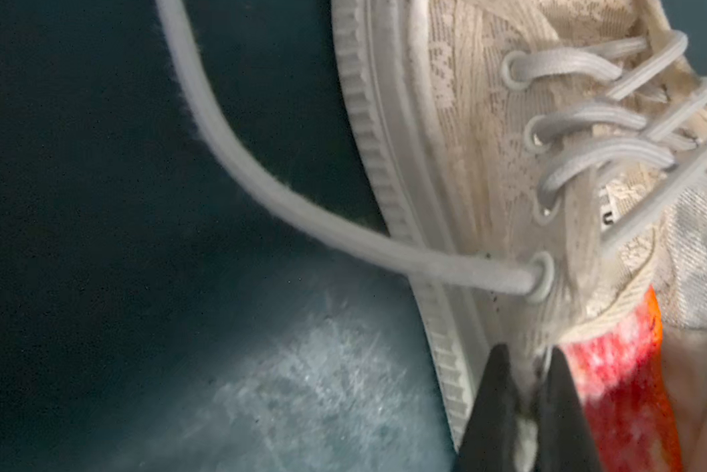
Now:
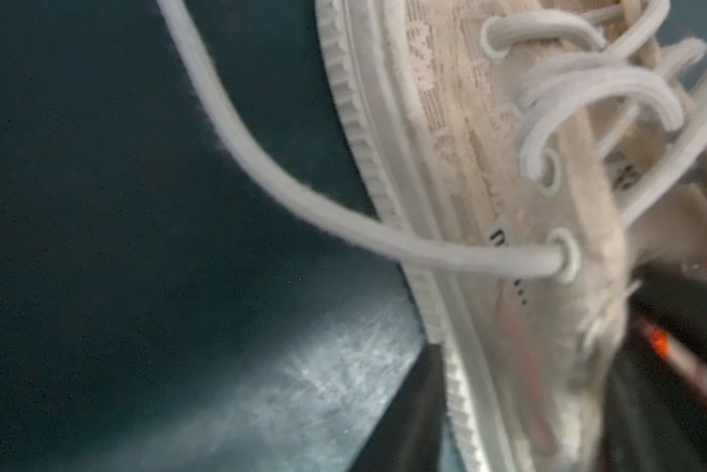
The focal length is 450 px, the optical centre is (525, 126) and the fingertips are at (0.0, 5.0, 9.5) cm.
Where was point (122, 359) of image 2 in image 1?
[129, 361]
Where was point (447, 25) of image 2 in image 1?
[470, 50]
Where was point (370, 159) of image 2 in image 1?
[382, 169]
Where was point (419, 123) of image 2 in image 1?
[437, 140]
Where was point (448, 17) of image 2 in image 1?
[471, 42]
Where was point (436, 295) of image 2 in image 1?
[444, 304]
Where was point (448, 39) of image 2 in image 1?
[469, 63]
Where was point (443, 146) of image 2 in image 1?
[457, 164]
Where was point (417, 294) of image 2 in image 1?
[421, 301]
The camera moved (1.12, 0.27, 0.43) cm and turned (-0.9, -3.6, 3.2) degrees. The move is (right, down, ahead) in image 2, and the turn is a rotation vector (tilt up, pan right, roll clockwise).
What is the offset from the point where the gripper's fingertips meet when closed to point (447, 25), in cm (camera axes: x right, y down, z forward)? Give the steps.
Match in image 1: (470, 50)
Lens distortion: small
Without the rotation = (470, 50) rotated by (0.9, 3.6, -3.2) degrees = (494, 46)
Parallax in x = 494 - 447 = 47 px
Pixels from centre = 494 - 525 = -31 px
Depth = (focal length * move right - pixels from centre * move ahead) / parallax = (450 * 1.12 - (-31) * 0.43) / 47 = (504 - (-13.33)) / 47 = 517.33 / 47 = 11.0 cm
Right of the camera: about -1.9 cm
Down from the camera: about -2.3 cm
Offset = (right, down, depth) - fingertips = (-1.9, -2.3, 11.0) - (0.0, 5.0, 9.5) = (-1.9, -7.3, 1.5) cm
Would the fingertips close on that exact spot? no
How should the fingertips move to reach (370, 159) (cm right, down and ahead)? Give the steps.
Match in image 1: (382, 169)
Lens distortion: small
Without the rotation = (382, 169) rotated by (0.9, 3.6, -3.2) degrees = (415, 168)
Parallax in x = 415 - 370 = 45 px
Pixels from centre = 415 - 525 = -110 px
Depth = (focal length * move right - pixels from centre * move ahead) / parallax = (450 * 1.12 - (-110) * 0.43) / 45 = (504 - (-47.3)) / 45 = 551.3 / 45 = 12.3 cm
Right of the camera = (x - centre x) * depth / focal length = (370 - 525) * 12.3 / 450 = -4.2 cm
Down from the camera = (y - centre y) * depth / focal length = (159 - 126) * 12.3 / 450 = 0.9 cm
Offset = (right, down, depth) - fingertips = (-4.2, 0.9, 12.3) - (0.0, 5.0, 9.5) = (-4.2, -4.1, 2.8) cm
Would the fingertips close on that exact spot? no
